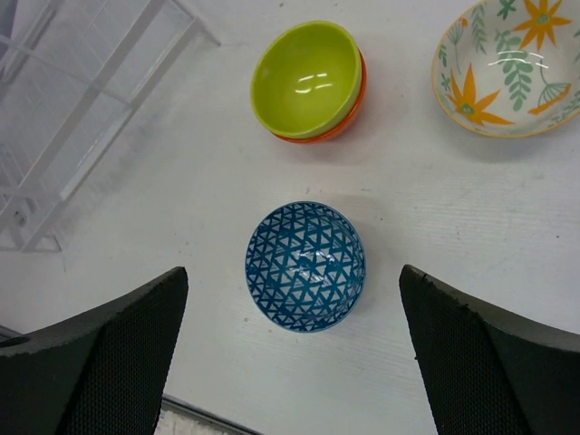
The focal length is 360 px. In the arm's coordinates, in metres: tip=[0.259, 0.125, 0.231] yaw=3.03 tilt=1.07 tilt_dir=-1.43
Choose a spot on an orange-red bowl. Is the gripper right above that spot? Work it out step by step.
Orange-red bowl: at (349, 118)
Where the gripper would land: (388, 271)
Gap right in the image: about -0.020 m
Gap up in the image: about 0.137 m
Image right, in the arm's axes = (cos(yaw), sin(yaw)) = (cos(3.03), sin(3.03)) = (-0.994, 0.111)
Image up, in the arm's axes = (-sin(yaw), cos(yaw)) = (-0.111, -0.994)
Move = gap right * image right + gap up * image up = -0.020 * (-0.994, 0.111) + 0.137 * (-0.111, -0.994) = (0.005, -0.138) m
New position = tip + move = (0.259, 0.125) + (0.005, -0.138) = (0.264, -0.013) m
Distance to move = sqrt(0.005^2 + (-0.138)^2) = 0.138 m
Lined up (within 0.02 m)? 0.138 >= 0.02, so no
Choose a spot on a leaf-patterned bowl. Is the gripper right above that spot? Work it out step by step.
Leaf-patterned bowl: at (506, 72)
Where the gripper would land: (388, 271)
Gap right in the image: about 0.112 m
Gap up in the image: about 0.176 m
Image right, in the arm's axes = (cos(yaw), sin(yaw)) = (cos(3.03), sin(3.03)) = (-0.994, 0.111)
Image up, in the arm's axes = (-sin(yaw), cos(yaw)) = (-0.111, -0.994)
Move = gap right * image right + gap up * image up = 0.112 * (-0.994, 0.111) + 0.176 * (-0.111, -0.994) = (-0.131, -0.163) m
New position = tip + move = (0.259, 0.125) + (-0.131, -0.163) = (0.128, -0.038) m
Distance to move = sqrt((-0.131)^2 + (-0.163)^2) = 0.209 m
Lined up (within 0.02 m)? 0.209 >= 0.02, so no
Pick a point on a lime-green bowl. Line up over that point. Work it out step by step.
Lime-green bowl: at (306, 76)
Where the gripper would land: (388, 271)
Gap right in the image: about -0.068 m
Gap up in the image: about 0.197 m
Image right, in the arm's axes = (cos(yaw), sin(yaw)) = (cos(3.03), sin(3.03)) = (-0.994, 0.111)
Image up, in the arm's axes = (-sin(yaw), cos(yaw)) = (-0.111, -0.994)
Move = gap right * image right + gap up * image up = -0.068 * (-0.994, 0.111) + 0.197 * (-0.111, -0.994) = (0.046, -0.203) m
New position = tip + move = (0.259, 0.125) + (0.046, -0.203) = (0.305, -0.078) m
Distance to move = sqrt(0.046^2 + (-0.203)^2) = 0.208 m
Lined up already (within 0.02 m)? 0.208 >= 0.02, so no
